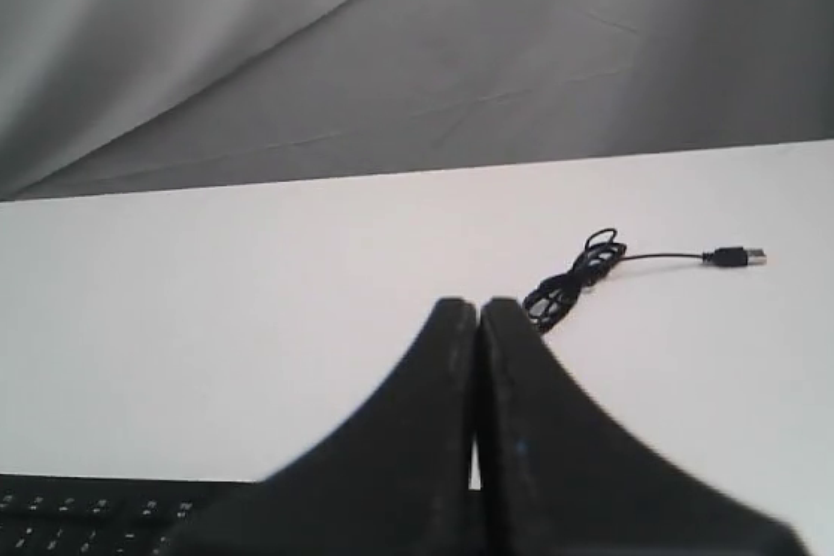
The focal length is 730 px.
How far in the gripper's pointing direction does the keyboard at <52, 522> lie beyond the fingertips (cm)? 18.7 cm.
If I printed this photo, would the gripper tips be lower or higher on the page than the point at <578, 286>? Lower.
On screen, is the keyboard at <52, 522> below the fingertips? Yes.
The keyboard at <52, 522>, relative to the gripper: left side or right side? Left.
